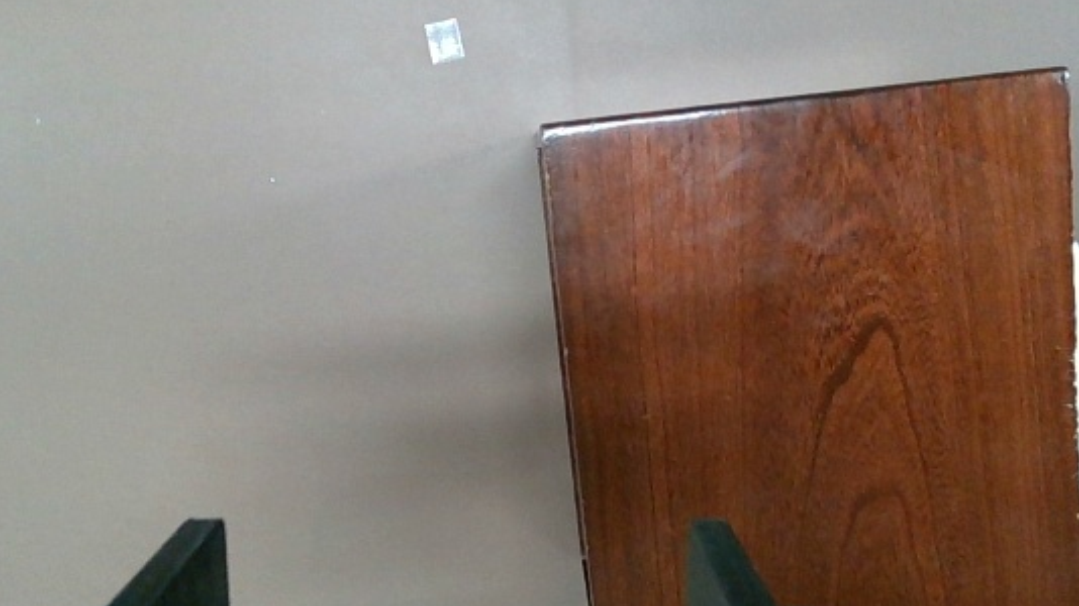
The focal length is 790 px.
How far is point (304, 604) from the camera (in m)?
0.63
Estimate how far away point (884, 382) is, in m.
0.39
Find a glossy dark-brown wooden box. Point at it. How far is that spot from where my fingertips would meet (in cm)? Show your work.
Where the fingertips would meet: pixel (458, 539), depth ≈ 16.4 cm
Glossy dark-brown wooden box: pixel (817, 310), depth ≈ 38.7 cm
Ahead = object depth − fingertip depth = 38.7 − 16.4 = 22.3 cm
Right of the fingertips ≈ 16.4 cm
Down from the fingertips ≈ -2.9 cm
Total distance = √(ahead² + right² + down²) = √(22.3² + 16.4² + (-2.9)²) = 27.8 cm
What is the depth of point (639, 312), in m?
0.39
